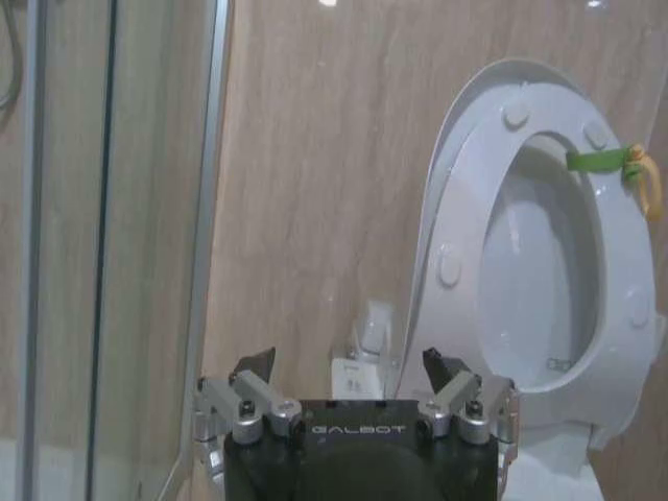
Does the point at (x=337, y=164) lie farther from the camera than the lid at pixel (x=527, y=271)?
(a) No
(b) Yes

(b) Yes

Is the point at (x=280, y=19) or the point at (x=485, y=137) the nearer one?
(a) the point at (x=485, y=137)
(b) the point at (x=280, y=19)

(a) the point at (x=485, y=137)

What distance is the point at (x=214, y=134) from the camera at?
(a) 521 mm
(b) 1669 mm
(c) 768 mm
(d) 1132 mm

(c) 768 mm

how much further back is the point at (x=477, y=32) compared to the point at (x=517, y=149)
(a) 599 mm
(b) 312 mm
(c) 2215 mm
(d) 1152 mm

(b) 312 mm

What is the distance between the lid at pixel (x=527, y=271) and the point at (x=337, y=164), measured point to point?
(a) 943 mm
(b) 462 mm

(b) 462 mm

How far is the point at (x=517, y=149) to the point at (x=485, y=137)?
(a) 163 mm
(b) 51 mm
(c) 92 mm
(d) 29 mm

(b) 51 mm

